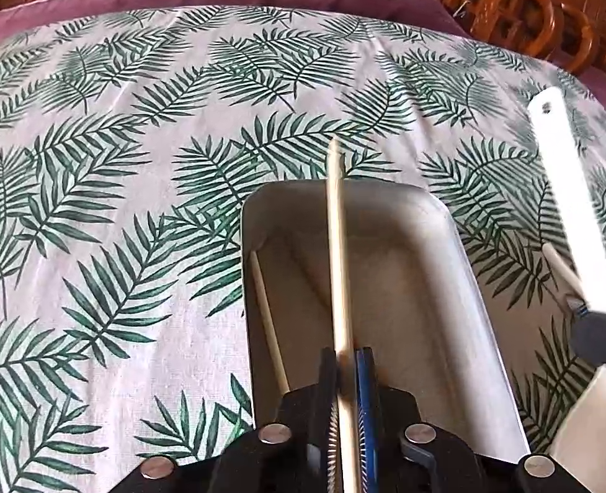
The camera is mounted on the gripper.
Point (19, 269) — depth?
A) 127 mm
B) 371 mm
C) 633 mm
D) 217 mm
D)
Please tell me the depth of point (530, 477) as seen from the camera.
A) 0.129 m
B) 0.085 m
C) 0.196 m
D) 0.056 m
D)
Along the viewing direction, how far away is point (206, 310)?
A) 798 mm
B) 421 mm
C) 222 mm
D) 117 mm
C)
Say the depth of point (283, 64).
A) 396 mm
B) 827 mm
A)
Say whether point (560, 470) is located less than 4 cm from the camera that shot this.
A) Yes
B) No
B)
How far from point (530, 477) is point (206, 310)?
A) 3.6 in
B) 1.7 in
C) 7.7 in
C)
